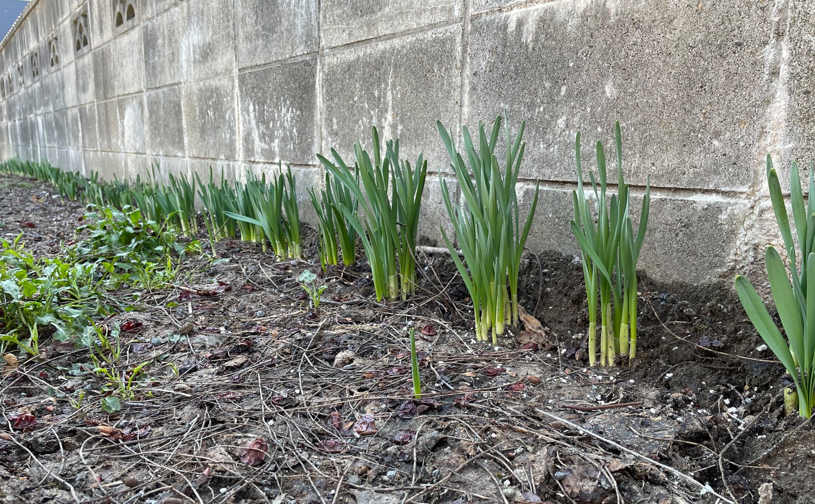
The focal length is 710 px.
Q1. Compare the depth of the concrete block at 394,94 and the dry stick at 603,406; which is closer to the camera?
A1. the dry stick

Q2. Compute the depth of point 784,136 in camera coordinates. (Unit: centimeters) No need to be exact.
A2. 66 centimeters

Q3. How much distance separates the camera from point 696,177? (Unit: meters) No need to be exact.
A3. 0.73 meters

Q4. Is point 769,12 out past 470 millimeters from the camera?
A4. yes

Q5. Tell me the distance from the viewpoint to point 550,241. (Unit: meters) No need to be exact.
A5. 0.86 meters

